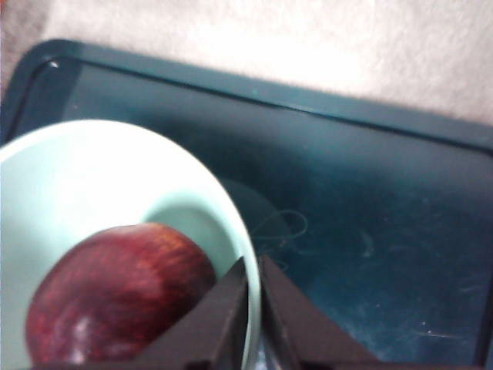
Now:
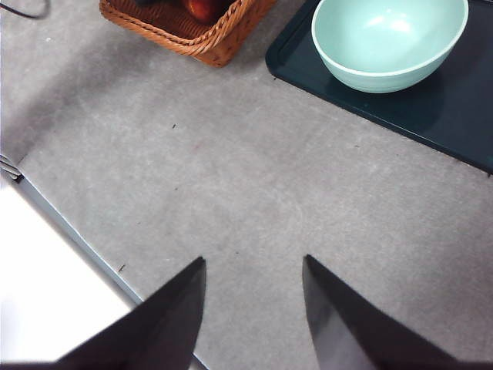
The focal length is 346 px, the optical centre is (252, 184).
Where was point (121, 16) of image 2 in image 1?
out of view
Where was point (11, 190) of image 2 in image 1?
out of view
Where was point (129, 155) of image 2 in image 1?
out of view
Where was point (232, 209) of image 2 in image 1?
out of view
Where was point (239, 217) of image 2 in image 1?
out of view
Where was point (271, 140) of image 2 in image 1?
out of view
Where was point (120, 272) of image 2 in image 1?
out of view
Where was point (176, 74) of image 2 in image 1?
out of view
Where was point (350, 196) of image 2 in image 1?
out of view
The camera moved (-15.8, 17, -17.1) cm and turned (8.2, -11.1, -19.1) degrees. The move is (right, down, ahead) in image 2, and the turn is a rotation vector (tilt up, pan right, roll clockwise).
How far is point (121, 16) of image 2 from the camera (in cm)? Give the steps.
Same point in image 1: out of view, so can't triangulate
Estimated depth ~ 39.0 cm
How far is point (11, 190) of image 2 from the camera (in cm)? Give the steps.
Same point in image 1: out of view, so can't triangulate
Estimated depth ~ 42.4 cm
